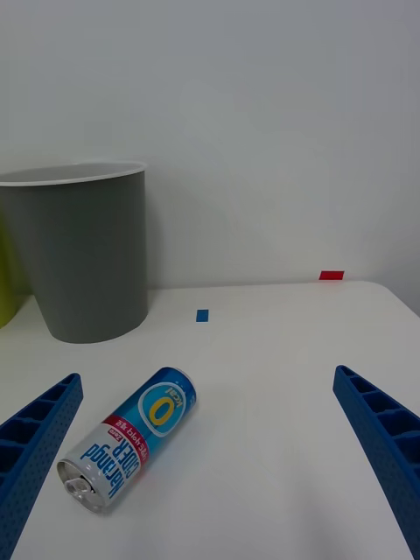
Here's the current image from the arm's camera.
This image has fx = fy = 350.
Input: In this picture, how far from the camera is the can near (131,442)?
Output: 28.5 cm
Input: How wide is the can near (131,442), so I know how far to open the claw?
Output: 5.5 cm
